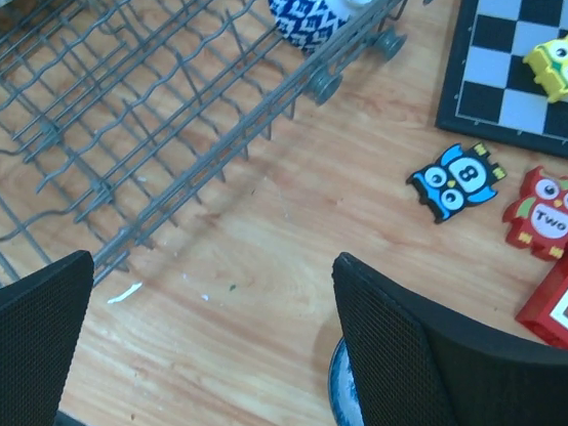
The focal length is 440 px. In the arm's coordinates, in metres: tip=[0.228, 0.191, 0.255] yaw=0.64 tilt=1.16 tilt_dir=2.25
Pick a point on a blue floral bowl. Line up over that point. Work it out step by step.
Blue floral bowl: at (342, 387)
Spot straight below the gripper: (250, 306)
Error right in the picture ≈ 0.070 m
Error up in the picture ≈ -0.062 m
Picture right, in the arm's axes = (cos(yaw), sin(yaw)) = (cos(0.64), sin(0.64)) = (0.802, 0.597)
Picture up, in the arm's axes = (-sin(yaw), cos(yaw)) = (-0.597, 0.802)
Move = error right · picture right + error up · picture up = 0.070 · (0.802, 0.597) + (-0.062) · (-0.597, 0.802) = (0.093, -0.008) m
Target = tip + move = (0.228, 0.191) + (0.093, -0.008) = (0.321, 0.183) m
Length of the move = √(0.093² + (-0.008)²) = 0.093 m
Lined up to begin with (within 0.02 m)? 0.093 ≥ 0.02, so no
